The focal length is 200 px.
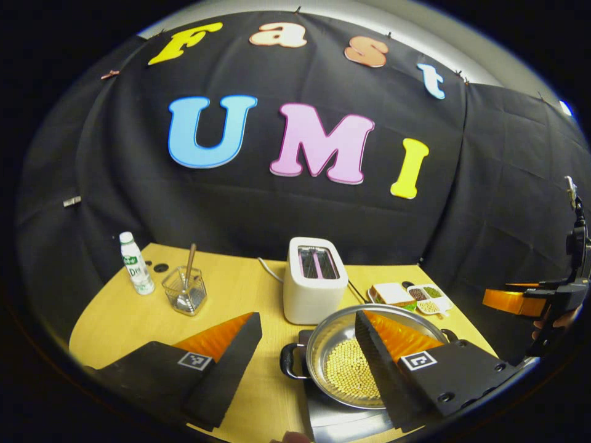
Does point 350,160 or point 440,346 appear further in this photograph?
point 350,160

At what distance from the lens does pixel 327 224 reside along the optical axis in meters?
0.789

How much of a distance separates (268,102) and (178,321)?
804 mm

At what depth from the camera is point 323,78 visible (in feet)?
1.821

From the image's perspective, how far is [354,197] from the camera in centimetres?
75.7

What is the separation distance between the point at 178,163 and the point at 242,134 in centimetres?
26.0

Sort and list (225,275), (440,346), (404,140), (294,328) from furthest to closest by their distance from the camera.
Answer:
1. (404,140)
2. (225,275)
3. (294,328)
4. (440,346)

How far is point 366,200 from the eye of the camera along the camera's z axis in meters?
0.767

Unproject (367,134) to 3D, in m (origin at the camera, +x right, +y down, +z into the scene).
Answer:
(0.274, -0.388, 0.662)

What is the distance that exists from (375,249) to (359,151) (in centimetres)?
50.9

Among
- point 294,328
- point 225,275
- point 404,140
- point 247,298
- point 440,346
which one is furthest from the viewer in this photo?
point 404,140

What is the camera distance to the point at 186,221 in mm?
693

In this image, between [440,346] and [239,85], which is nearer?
[440,346]

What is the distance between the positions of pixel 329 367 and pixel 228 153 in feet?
2.387

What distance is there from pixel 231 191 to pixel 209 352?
2.180 feet

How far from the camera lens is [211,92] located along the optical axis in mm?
515

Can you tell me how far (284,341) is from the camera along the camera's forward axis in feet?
1.222

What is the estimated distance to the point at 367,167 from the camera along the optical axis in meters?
0.713

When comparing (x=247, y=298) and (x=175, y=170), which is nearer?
(x=247, y=298)

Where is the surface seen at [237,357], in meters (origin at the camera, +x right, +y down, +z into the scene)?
(-0.038, 0.097, 0.092)

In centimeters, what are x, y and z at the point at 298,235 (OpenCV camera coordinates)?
(1.3, 6.3, 79.2)

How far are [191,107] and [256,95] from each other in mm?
243

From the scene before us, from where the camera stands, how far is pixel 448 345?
0.060 meters
